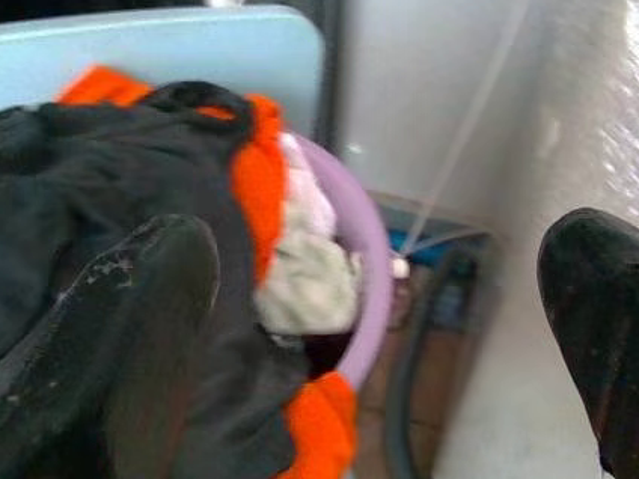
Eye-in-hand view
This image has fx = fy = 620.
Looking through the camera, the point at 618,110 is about 37 centimetres away.
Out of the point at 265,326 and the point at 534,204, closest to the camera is the point at 265,326.
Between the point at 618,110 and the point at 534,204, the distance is 10 centimetres.
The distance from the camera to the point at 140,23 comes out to 46 centimetres.
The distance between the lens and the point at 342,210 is 43 centimetres.
